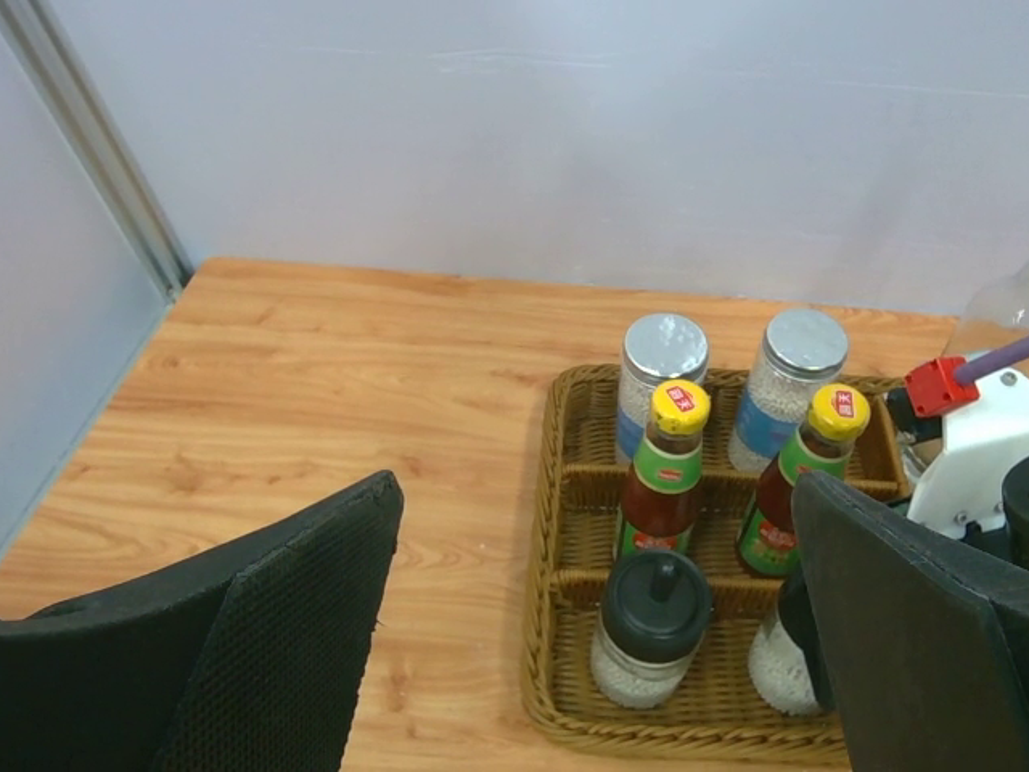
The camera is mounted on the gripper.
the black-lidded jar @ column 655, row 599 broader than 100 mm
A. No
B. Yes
A
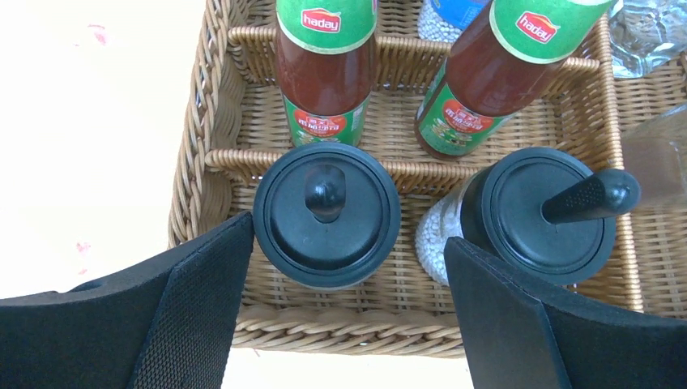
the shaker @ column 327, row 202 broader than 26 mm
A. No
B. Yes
B
